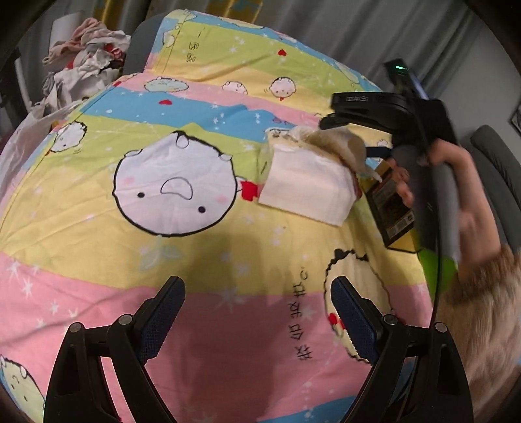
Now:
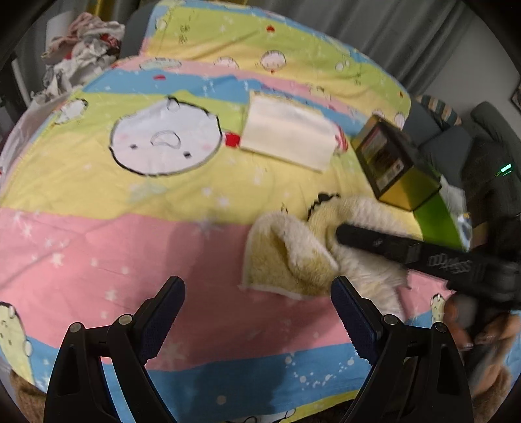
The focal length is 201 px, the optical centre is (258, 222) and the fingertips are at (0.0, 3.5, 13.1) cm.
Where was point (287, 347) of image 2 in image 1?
[307, 405]
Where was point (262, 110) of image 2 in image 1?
[284, 162]
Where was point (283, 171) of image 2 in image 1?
[301, 230]
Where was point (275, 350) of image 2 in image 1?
[296, 409]
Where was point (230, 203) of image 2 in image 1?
[250, 271]
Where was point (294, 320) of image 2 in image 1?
[314, 382]
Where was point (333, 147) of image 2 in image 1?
[351, 201]
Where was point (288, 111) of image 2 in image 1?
[309, 161]
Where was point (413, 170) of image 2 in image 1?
[423, 220]
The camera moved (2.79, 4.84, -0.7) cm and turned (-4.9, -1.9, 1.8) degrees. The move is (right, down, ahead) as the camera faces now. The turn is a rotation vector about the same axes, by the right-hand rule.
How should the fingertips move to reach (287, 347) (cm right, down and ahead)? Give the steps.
Match in image 1: (307, 405)
Lens distortion: too large to triangulate
Depth ≈ 13.2 cm
Right of the camera ≈ 2.2 cm
Down from the camera ≈ 9.7 cm
Offset = (right, down, depth) - fingertips = (2.2, 9.7, 13.2) - (0.0, 3.5, 13.1) = (2.2, 6.2, 0.1) cm
If I closed now, would that point be between the fingertips? no
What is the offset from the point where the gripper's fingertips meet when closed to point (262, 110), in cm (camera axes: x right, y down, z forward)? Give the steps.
Match in image 1: (284, 162)
Lens distortion: too large to triangulate
Depth ≈ 20.6 cm
Right of the camera ≈ 0.5 cm
Down from the camera ≈ -12.9 cm
Offset = (right, down, depth) - fingertips = (0.5, -12.9, 20.6) - (0.0, 3.5, 13.1) = (0.5, -16.4, 7.5) cm
If I closed now, would that point be between the fingertips? no
